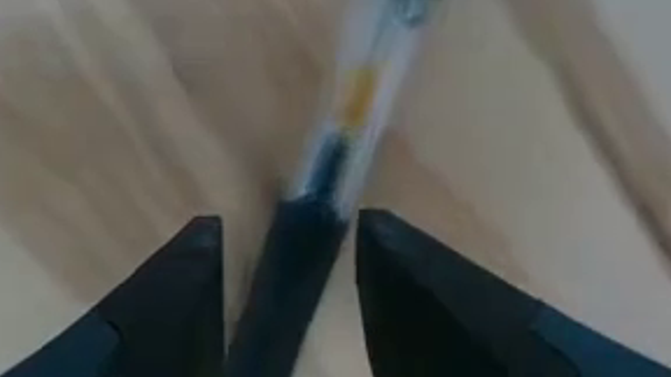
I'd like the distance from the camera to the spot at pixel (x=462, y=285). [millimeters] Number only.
84
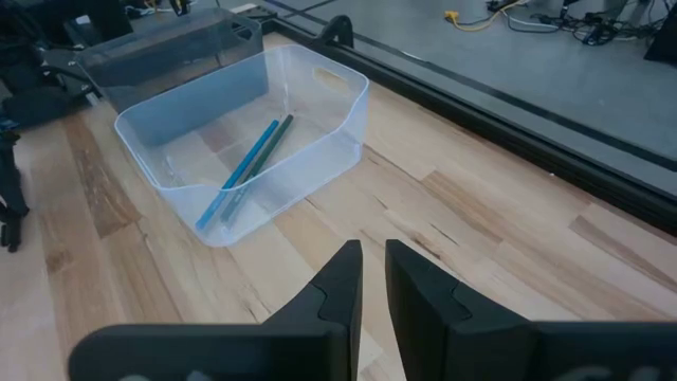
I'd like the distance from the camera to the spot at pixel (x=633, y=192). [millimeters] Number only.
277
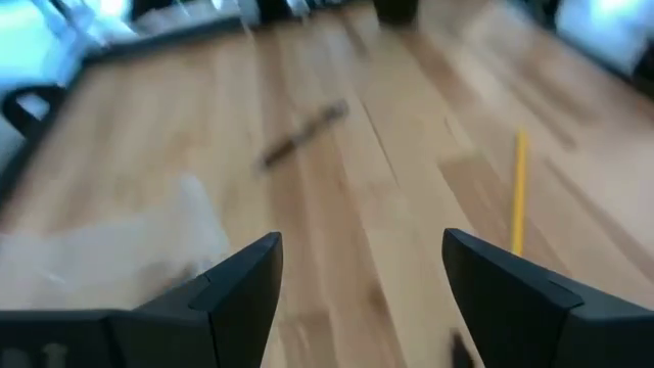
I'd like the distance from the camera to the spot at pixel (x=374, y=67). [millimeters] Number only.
468
